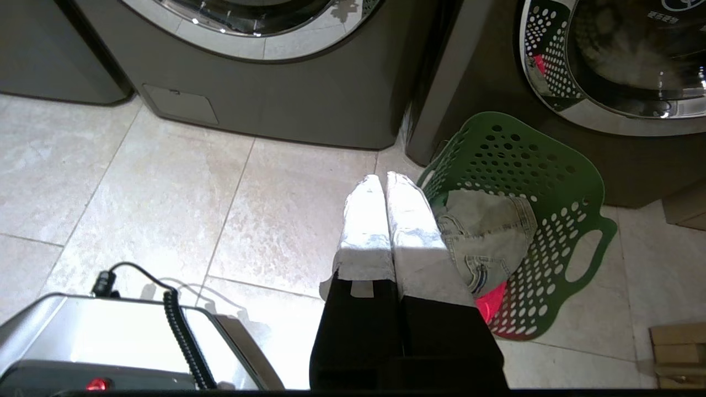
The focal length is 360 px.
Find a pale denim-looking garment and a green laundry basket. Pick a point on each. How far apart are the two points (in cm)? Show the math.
Pale denim-looking garment: pixel (486, 222), depth ~ 77.7 cm
Green laundry basket: pixel (501, 159), depth ~ 76.2 cm
Gap in the image plane ~ 13.8 cm
Depth gap = 77.7 - 76.2 = 1.5 cm
Distance = sqrt(gap in the image plane**2 + depth gap**2) = sqrt(13.8**2 + 1.5**2) = 13.9 cm
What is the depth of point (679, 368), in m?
0.712
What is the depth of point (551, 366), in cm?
80.9
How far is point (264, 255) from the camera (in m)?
0.860
